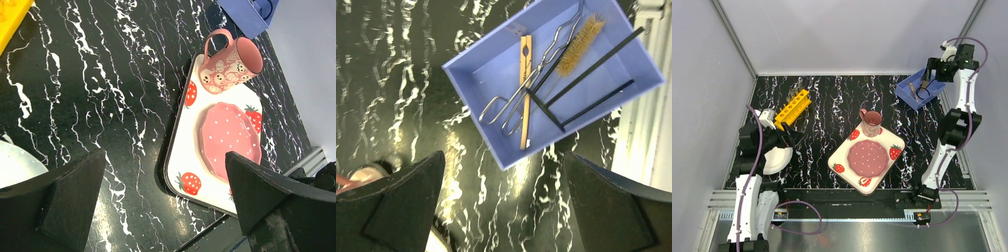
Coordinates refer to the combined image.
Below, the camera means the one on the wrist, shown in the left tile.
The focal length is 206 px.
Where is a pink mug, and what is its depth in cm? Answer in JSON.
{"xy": [231, 66], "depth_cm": 41.2}
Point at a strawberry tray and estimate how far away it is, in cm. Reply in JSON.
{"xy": [184, 152], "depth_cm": 40.9}
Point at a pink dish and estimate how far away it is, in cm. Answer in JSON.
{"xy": [231, 134], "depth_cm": 49.0}
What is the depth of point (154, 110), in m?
0.40
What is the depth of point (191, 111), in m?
0.45
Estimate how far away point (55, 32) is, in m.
0.33
